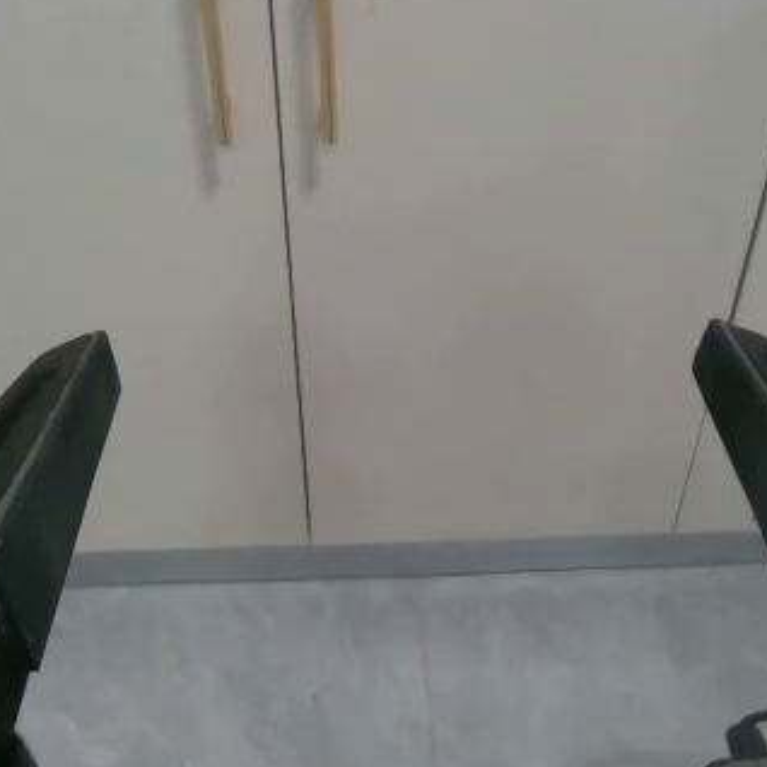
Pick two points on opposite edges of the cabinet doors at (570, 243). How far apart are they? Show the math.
Real size ≈ 37.9 cm
Opposite edges: (293, 243), (744, 243)
Apparent size = 744 - 293 = 451 px
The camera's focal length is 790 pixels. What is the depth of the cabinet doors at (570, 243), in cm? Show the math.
Distance = focal length × real size / apparent size = 790 × 37.9 / 451 = 66.4 cm
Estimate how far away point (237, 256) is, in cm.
65.0
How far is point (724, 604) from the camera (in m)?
0.93
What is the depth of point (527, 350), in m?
0.72
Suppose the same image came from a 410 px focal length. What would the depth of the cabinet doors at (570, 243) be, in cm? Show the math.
Distance = focal length × real size / apparent size = 410 × 37.9 / 451 = 34.5 cm
